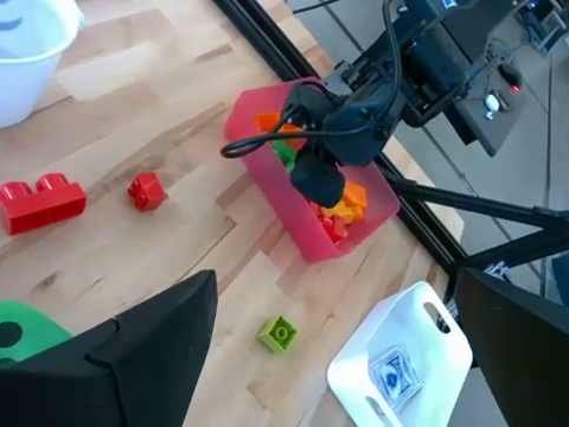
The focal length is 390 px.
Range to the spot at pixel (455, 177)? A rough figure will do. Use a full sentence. From the lens, the spot at pixel (455, 177) is about 106 inches away.
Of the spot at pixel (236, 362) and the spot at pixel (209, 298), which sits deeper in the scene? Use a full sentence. Comparing the spot at pixel (209, 298) and the spot at pixel (236, 362), the more distant object is the spot at pixel (236, 362).
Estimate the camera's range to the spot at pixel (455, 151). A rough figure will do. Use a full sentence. The depth of the spot at pixel (455, 151) is 112 inches.
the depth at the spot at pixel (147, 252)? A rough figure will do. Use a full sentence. The camera is separated from the spot at pixel (147, 252) by 16 inches.
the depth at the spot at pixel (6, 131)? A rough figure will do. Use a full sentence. Relative to the camera, the spot at pixel (6, 131) sits at a depth of 15 inches.
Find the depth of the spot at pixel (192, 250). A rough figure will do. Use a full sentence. The distance from the camera to the spot at pixel (192, 250) is 18 inches.
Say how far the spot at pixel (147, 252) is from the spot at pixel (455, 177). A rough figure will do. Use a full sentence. The spot at pixel (455, 177) lies at a distance from the spot at pixel (147, 252) of about 105 inches.
